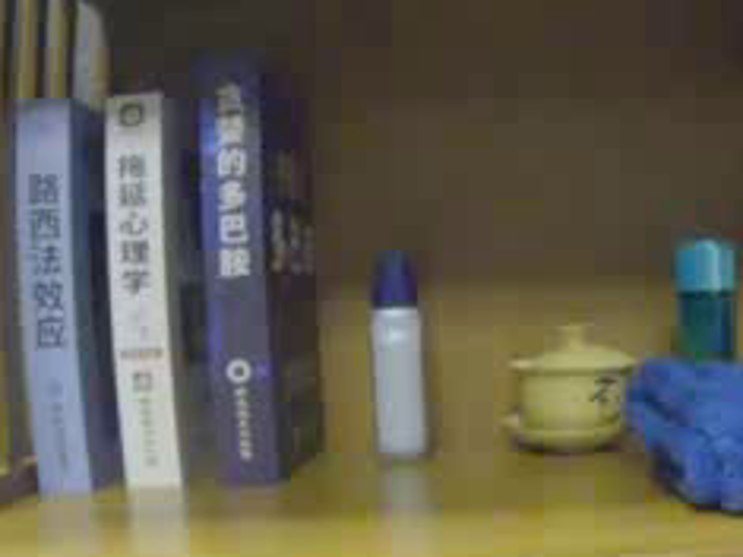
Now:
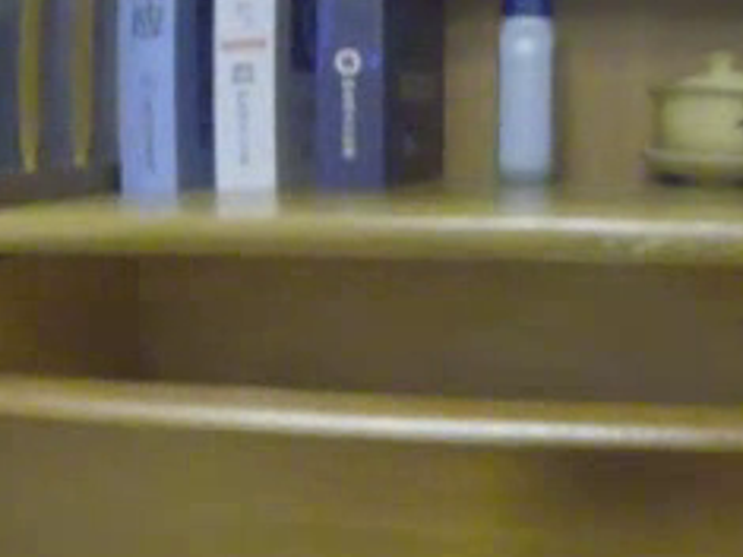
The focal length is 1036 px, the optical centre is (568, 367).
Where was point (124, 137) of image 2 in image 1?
[39, 440]
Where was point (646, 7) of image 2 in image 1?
[502, 280]
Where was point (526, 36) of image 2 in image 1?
[396, 326]
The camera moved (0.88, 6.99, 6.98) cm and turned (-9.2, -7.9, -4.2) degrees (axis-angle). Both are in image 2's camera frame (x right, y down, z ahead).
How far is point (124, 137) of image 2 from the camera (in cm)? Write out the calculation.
In image 1: (39, 440)
Lens distortion: too large to triangulate
Depth by eye ≈ 49.0 cm
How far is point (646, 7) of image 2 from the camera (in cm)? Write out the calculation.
In image 1: (502, 280)
Lens distortion: too large to triangulate
Depth by eye ≈ 63.0 cm
